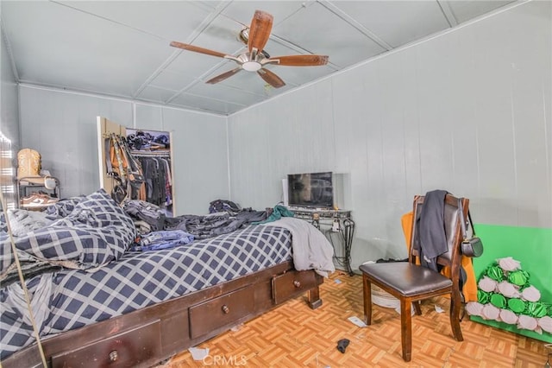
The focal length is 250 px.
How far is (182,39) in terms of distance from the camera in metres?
2.49

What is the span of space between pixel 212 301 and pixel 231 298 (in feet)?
0.49

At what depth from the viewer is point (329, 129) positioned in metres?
3.45

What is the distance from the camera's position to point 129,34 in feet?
7.71

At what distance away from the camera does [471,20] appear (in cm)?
228

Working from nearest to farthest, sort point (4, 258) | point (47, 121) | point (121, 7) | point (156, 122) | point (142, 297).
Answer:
point (4, 258)
point (142, 297)
point (121, 7)
point (47, 121)
point (156, 122)

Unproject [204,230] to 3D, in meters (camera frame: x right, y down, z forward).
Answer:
(-0.62, 0.40, 2.19)

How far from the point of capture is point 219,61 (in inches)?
116

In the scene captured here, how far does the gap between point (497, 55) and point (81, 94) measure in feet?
16.5

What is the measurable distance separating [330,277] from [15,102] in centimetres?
435

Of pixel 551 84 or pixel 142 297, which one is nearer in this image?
pixel 142 297

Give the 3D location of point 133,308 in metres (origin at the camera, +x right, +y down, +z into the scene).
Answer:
(-0.78, 0.68, 1.36)

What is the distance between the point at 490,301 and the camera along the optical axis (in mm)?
1924

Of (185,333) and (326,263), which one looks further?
(326,263)

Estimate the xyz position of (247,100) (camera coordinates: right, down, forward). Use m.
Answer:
(-0.49, -1.46, 4.36)

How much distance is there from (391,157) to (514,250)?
134 centimetres

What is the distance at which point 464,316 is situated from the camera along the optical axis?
2107mm

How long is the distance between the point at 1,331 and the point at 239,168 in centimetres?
411

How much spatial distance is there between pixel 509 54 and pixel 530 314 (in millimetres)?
2040

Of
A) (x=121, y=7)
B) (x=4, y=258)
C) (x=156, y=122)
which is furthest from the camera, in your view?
(x=156, y=122)

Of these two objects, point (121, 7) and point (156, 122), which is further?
point (156, 122)

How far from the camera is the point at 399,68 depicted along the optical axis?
109 inches

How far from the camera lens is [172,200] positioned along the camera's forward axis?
435cm
